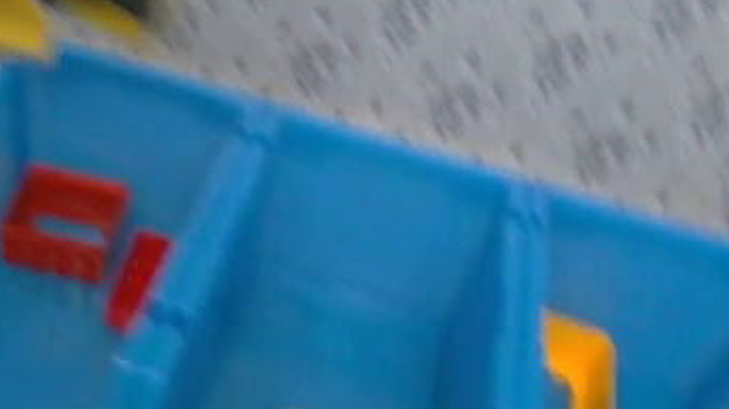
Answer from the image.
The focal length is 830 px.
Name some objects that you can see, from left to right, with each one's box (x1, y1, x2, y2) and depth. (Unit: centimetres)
red plastic block: [0, 165, 129, 282], 51.7 cm
red plastic block: [106, 231, 170, 331], 49.4 cm

